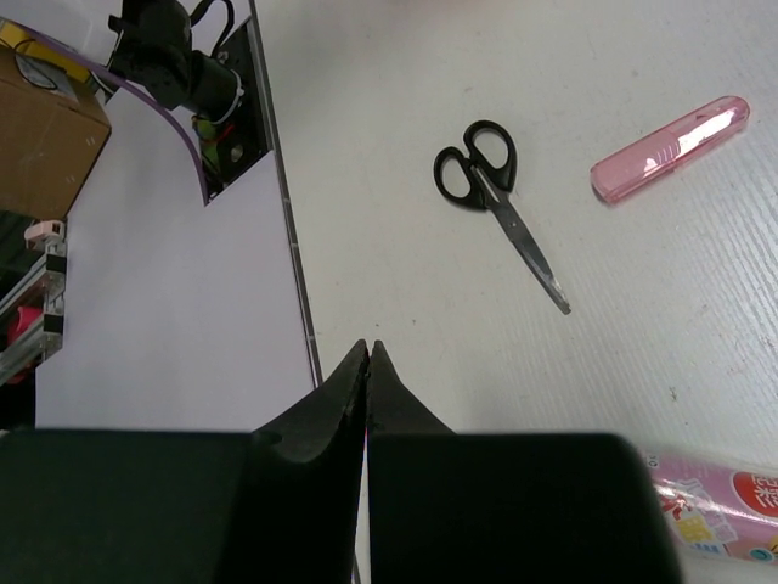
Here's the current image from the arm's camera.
Operator: Could you tell me the width of the pink-capped tube located at (703, 128)?
A. 2 centimetres
B. 4 centimetres
Robot: A
Operator: whats closer to the camera the scissors located at (492, 183) or the pink-capped tube located at (703, 128)
A. the pink-capped tube
B. the scissors
Robot: A
